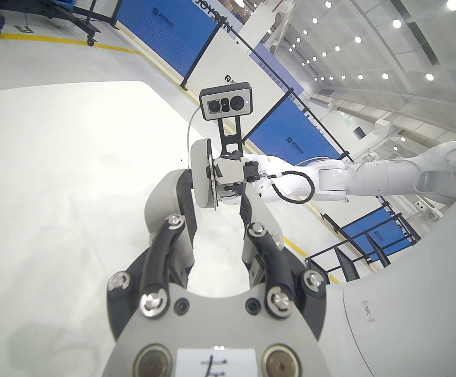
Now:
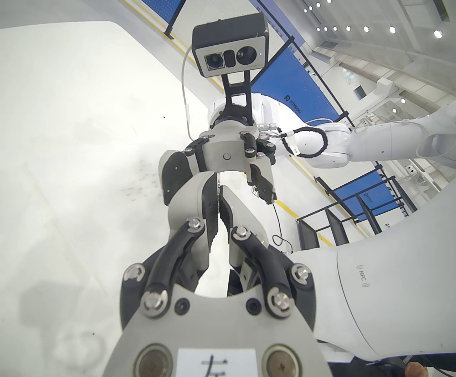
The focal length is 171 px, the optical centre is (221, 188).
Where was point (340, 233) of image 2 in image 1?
[352, 274]
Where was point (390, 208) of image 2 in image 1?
[402, 247]
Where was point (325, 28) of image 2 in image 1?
[322, 78]
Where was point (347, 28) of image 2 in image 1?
[343, 77]
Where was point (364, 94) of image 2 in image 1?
[364, 134]
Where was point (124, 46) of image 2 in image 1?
[151, 102]
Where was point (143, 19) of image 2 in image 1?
[162, 74]
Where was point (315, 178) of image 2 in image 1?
[322, 215]
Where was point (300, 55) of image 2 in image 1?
[298, 103]
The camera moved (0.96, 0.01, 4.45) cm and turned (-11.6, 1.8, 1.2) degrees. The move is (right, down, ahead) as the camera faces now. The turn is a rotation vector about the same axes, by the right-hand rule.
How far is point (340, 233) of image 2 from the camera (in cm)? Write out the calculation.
In image 1: (352, 274)
Lens distortion: too large to triangulate
Depth by eye ≈ 199.4 cm
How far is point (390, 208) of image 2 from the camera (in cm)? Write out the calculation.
In image 1: (402, 247)
Lens distortion: too large to triangulate
Depth by eye ≈ 341.4 cm
